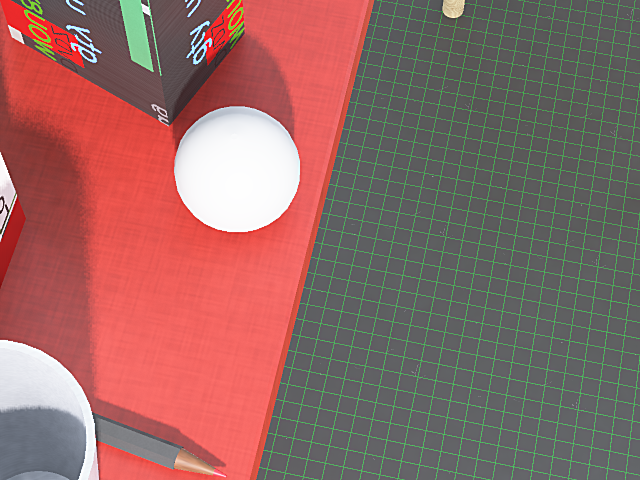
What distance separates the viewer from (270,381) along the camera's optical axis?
1.977 ft

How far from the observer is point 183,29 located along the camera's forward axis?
0.618m

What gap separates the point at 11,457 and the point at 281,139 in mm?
178

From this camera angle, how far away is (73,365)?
1.984ft

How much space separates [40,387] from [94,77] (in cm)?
20.6

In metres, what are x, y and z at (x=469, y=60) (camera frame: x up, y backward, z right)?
(0.235, -1.794, 0.196)

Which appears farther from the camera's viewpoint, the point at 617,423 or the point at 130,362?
the point at 617,423

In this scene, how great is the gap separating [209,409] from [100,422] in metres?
0.047

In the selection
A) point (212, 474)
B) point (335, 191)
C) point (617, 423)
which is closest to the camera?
point (212, 474)

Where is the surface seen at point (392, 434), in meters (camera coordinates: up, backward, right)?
(-0.222, -1.560, 0.083)

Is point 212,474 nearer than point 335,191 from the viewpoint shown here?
Yes

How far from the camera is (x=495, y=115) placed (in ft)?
5.761

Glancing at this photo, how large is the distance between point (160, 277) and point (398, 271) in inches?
41.06

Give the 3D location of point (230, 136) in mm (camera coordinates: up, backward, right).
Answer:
(45, -592, -39)

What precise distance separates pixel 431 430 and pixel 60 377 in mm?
1111

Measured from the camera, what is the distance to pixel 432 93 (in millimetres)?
1770

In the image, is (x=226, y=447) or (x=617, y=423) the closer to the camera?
(x=226, y=447)

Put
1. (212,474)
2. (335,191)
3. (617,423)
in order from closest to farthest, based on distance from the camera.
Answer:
(212,474)
(617,423)
(335,191)

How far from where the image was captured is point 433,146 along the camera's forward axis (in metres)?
1.734

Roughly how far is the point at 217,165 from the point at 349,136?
115.7 cm

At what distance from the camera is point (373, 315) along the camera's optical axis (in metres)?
1.627

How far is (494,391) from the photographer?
1584mm

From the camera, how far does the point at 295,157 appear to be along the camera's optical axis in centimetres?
60.9
